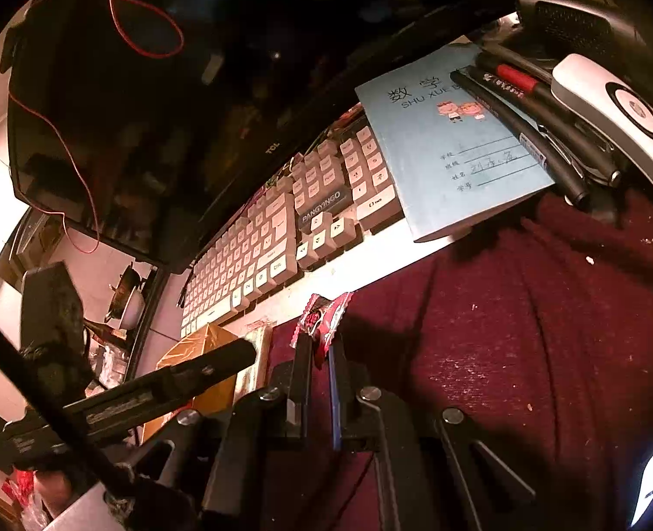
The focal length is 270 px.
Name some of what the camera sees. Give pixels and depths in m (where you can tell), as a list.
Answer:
- dark monitor (119, 123): 0.196 m
- blue exercise book (452, 140): 0.128 m
- red snack (322, 318)

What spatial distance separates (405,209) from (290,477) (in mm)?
174

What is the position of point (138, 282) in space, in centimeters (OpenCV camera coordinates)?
(-93.9, 8.1, 109.4)

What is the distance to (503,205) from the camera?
100 millimetres

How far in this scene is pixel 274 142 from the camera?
0.843 ft

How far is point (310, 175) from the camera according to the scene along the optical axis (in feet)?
0.768

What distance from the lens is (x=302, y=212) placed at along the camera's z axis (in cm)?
22.9

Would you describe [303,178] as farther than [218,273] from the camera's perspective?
No

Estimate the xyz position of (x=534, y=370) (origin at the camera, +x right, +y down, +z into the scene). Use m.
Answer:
(0.082, 0.040, 0.074)

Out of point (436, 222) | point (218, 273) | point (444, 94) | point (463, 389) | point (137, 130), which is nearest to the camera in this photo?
point (463, 389)

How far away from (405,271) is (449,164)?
0.066 m

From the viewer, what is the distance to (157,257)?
0.415 meters

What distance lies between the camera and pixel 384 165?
0.576 feet

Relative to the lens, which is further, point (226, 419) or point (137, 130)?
point (137, 130)

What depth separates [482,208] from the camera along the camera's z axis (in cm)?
10.5

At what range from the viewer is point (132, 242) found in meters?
0.373

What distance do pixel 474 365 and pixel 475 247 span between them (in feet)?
0.200

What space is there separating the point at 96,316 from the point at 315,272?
1.563 meters
